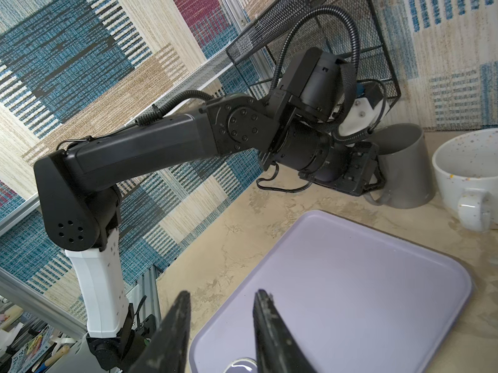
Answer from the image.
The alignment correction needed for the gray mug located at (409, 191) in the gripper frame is 30.3 centimetres to the right and 7.3 centimetres down.
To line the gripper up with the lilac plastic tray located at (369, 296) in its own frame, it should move 21.4 centimetres to the right and 18.2 centimetres down.
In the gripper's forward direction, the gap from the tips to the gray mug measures 23.0 centimetres.
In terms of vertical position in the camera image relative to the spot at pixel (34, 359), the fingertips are further up.
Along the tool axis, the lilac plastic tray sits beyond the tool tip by 13.7 centimetres.
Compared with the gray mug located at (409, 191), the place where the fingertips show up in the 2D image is lower.
